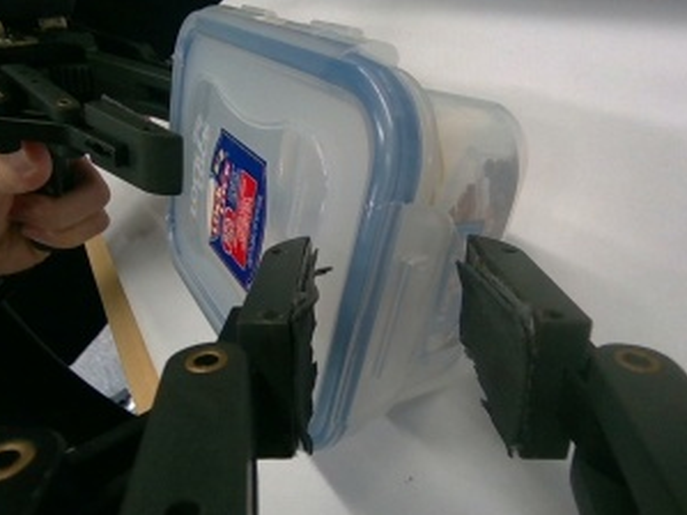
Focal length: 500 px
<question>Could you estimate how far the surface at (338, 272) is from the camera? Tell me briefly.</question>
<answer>3.8 in, roughly.</answer>
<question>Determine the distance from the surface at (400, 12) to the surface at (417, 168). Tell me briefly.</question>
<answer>Around 8.0 in.</answer>
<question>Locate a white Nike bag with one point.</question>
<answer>I can't spot any white Nike bag.</answer>
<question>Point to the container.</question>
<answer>(320, 148)</answer>
